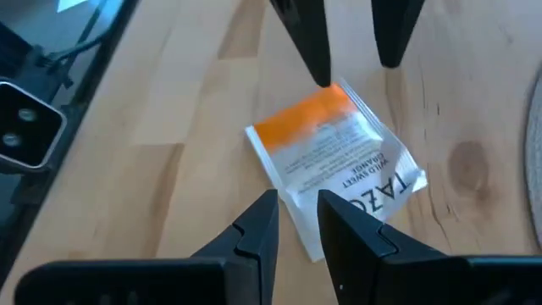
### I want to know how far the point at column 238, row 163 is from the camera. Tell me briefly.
It's roughly 6.1 inches from the lens.

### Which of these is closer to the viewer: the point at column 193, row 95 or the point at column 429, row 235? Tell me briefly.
The point at column 429, row 235 is closer.

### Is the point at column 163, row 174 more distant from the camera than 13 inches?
No.

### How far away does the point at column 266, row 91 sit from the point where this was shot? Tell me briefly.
The point at column 266, row 91 sits about 6.9 inches away.

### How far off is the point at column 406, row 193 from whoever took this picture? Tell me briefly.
Roughly 5.0 inches from the viewpoint.

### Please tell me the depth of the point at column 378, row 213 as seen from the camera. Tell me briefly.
I'd say 4.9 inches.

